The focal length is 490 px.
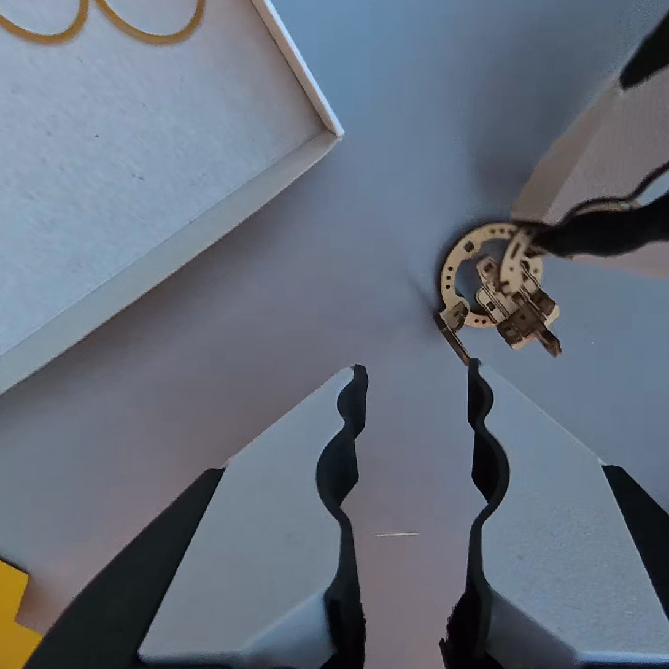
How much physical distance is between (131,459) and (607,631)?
198mm

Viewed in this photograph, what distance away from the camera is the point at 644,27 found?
16.1 cm

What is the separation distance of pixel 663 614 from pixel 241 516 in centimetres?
6.6

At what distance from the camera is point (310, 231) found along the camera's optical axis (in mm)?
181

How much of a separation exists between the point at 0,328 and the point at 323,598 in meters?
0.164

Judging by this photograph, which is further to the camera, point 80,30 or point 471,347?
point 471,347

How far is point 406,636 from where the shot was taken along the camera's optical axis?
29.0 centimetres

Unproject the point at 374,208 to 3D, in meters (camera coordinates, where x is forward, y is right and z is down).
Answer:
(0.179, 0.017, -0.041)

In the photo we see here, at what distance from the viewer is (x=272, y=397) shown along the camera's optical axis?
8.17 inches

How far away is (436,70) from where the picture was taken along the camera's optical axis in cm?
16.4

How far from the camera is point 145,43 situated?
0.519ft

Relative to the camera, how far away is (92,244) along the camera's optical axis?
0.586ft

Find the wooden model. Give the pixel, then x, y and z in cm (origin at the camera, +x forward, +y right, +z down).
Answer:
(494, 293), at (17.2, 5.9, -1.4)

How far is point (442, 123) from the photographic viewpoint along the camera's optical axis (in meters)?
0.170

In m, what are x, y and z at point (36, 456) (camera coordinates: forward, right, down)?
(0.210, -0.111, 0.050)
